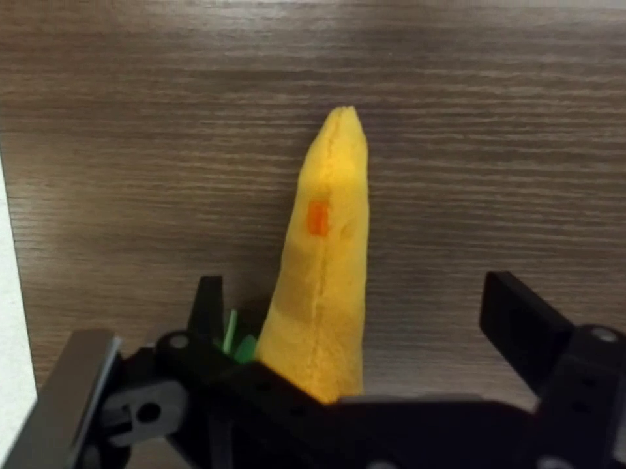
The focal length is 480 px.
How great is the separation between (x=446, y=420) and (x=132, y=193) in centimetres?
14.2

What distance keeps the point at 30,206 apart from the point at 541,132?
19.7 centimetres

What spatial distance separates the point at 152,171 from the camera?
0.594ft

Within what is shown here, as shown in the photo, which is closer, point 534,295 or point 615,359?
point 615,359

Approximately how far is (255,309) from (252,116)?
78mm

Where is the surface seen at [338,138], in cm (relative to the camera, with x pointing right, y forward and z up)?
(0.8, 16.1, 3.2)

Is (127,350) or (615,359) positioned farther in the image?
(127,350)

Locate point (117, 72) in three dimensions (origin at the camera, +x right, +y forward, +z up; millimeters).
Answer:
(-72, 170, 60)

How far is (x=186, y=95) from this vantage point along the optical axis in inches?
6.80

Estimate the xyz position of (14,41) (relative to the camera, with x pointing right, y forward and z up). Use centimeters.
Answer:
(-11.0, 16.8, 7.1)

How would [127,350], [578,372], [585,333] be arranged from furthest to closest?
[127,350] > [585,333] > [578,372]

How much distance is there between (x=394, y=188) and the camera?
18.3 centimetres

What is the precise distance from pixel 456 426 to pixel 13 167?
0.597ft

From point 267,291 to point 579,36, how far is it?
0.465 ft

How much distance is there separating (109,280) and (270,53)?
0.112 metres

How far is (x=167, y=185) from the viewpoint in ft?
0.600

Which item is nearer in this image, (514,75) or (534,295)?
(534,295)

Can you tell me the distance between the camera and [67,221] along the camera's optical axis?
0.187 m

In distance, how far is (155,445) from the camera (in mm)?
218

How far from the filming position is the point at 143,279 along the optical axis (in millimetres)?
194

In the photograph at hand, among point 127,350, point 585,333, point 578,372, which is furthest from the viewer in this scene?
point 127,350

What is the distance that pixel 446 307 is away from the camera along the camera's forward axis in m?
0.197

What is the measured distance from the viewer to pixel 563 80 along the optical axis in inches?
6.71
